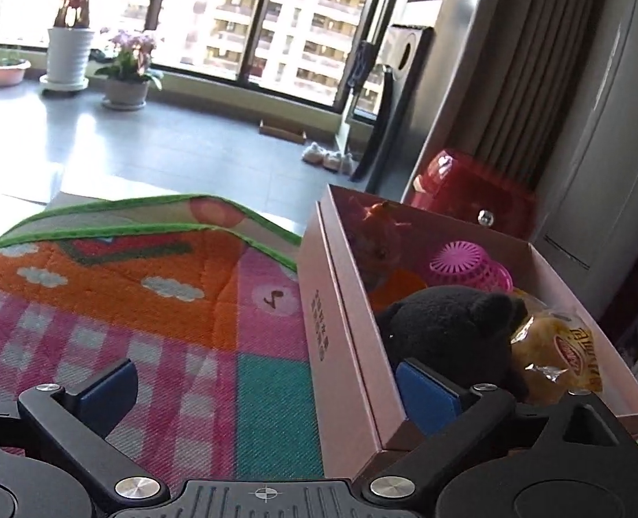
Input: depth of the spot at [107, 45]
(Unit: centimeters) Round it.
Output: 213
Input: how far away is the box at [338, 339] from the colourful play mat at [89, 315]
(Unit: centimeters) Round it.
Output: 14
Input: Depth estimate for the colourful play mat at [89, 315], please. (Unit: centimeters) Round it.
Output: 21
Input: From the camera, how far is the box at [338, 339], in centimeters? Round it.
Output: 21
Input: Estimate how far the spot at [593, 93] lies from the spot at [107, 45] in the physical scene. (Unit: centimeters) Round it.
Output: 247
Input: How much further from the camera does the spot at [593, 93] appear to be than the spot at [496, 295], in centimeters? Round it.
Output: 62
